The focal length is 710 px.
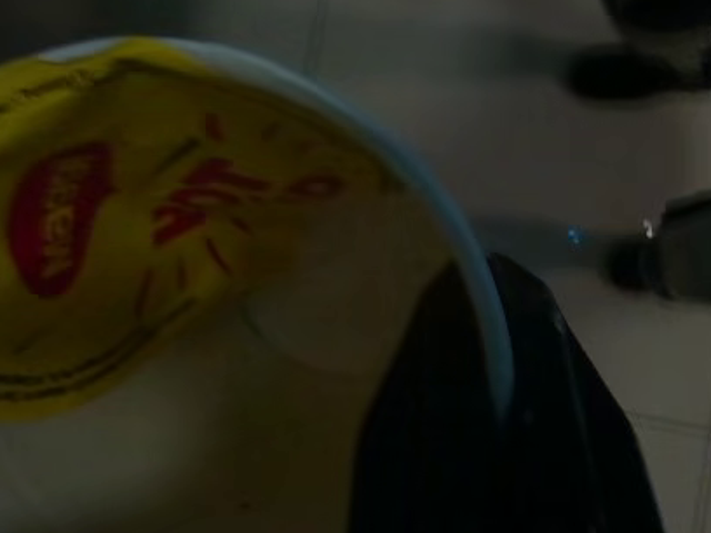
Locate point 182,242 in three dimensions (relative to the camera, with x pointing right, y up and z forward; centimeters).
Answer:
(-2.7, 0.4, 11.4)

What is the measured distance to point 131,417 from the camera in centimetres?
12.0

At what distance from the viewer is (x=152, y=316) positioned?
0.116 meters

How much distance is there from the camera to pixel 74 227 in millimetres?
91

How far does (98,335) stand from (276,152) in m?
0.038

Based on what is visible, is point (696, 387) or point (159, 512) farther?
point (696, 387)

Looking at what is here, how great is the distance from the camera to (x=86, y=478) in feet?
0.365

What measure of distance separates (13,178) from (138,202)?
0.073 ft

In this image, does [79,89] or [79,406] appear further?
[79,406]

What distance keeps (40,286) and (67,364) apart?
0.014 meters

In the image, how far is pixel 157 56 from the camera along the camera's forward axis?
6.3 centimetres

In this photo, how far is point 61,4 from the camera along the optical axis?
87.9 centimetres

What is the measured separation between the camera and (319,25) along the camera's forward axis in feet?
2.504

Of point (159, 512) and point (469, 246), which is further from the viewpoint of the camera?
point (159, 512)

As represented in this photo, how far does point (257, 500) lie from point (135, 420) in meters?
0.023

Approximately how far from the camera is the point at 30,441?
106mm

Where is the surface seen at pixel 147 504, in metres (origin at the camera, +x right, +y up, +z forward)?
(-0.031, -0.036, 0.115)

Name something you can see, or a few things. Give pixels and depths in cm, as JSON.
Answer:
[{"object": "yellow foil lid", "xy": [82, 227], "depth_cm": 9.3}]
